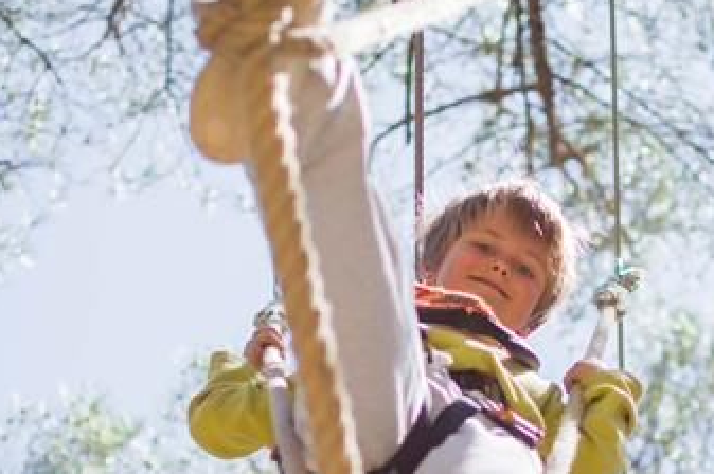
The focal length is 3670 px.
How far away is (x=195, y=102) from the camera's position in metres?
2.65

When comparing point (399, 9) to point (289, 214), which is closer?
point (289, 214)

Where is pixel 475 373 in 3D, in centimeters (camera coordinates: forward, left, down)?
(408, -13, 15)

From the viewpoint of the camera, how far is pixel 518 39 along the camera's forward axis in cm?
932

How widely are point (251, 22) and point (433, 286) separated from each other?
6.40ft

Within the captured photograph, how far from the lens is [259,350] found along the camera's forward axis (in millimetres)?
4239

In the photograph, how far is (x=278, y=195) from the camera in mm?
2397

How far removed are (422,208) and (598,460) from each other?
0.83 meters

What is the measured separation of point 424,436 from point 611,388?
0.65 meters

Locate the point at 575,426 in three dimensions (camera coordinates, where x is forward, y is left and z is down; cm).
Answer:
(380, -23, 20)

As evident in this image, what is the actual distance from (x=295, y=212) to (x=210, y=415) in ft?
6.15

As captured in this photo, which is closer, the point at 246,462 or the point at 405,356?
the point at 405,356

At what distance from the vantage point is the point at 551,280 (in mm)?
4675

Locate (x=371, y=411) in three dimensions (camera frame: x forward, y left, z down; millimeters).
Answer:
(3373, -14, 161)

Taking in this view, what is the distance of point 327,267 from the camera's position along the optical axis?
312 centimetres

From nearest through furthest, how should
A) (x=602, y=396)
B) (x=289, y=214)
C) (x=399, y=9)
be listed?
(x=289, y=214) < (x=399, y=9) < (x=602, y=396)

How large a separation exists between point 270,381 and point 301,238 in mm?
1429

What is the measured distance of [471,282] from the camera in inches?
180

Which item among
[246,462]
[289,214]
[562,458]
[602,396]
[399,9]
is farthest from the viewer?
[246,462]

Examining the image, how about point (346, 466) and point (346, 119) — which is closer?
point (346, 466)

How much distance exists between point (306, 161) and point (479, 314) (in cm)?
131

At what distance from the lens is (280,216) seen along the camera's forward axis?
7.88 ft

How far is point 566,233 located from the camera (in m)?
4.68
